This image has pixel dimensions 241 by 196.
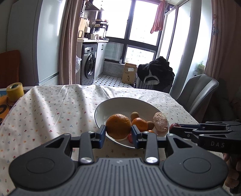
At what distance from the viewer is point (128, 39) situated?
2501mm

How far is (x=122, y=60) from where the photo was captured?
2778mm

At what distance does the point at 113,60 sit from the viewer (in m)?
2.842

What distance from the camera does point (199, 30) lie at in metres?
0.862

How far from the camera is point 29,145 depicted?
7.21 inches

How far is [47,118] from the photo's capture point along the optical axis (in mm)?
258

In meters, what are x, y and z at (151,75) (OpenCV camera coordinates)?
(0.373, -0.291, 1.215)

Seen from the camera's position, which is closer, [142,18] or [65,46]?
[65,46]

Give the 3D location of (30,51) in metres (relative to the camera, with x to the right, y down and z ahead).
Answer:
(-0.706, -0.396, 0.627)

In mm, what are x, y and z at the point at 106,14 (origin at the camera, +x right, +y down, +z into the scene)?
(-306, -2231, 2271)

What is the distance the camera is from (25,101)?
296mm

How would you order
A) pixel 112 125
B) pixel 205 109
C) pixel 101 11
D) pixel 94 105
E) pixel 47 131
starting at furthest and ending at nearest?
pixel 101 11 → pixel 205 109 → pixel 94 105 → pixel 47 131 → pixel 112 125

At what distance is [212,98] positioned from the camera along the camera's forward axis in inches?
40.09

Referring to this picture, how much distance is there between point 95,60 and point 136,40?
121.6 centimetres

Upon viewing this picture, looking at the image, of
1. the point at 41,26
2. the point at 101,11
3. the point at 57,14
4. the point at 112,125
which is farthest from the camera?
the point at 101,11

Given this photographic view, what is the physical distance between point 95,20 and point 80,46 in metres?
1.533

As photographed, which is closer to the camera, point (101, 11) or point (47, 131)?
point (47, 131)

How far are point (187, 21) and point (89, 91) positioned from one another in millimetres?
1618

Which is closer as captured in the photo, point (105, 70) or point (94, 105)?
point (94, 105)

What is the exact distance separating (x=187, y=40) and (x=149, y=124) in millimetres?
1258

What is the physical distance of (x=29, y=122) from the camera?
0.243m

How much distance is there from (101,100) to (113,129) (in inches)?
11.11

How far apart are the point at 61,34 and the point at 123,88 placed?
0.920 m
